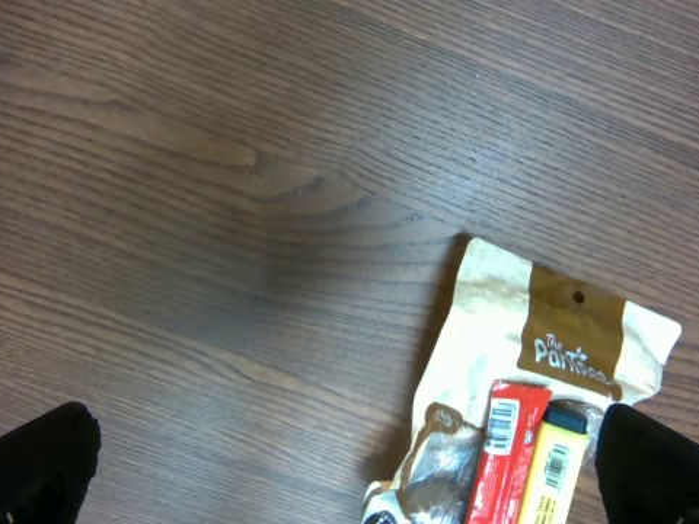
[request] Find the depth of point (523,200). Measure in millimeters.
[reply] 279
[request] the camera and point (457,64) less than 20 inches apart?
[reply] Yep.
